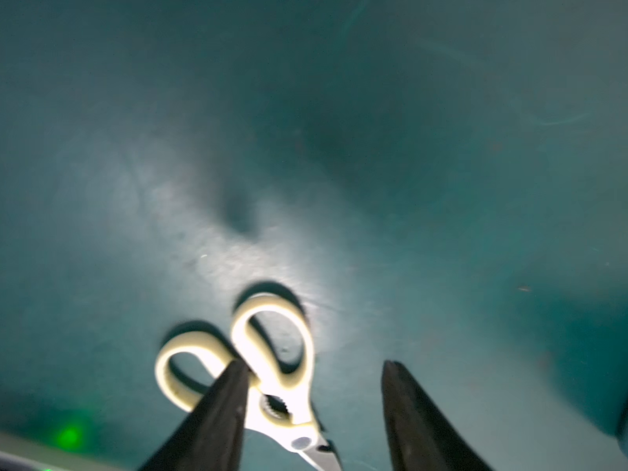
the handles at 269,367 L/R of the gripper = left
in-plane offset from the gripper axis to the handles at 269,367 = left by 2.6 cm, down by 4.3 cm
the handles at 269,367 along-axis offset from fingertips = 3.7 cm
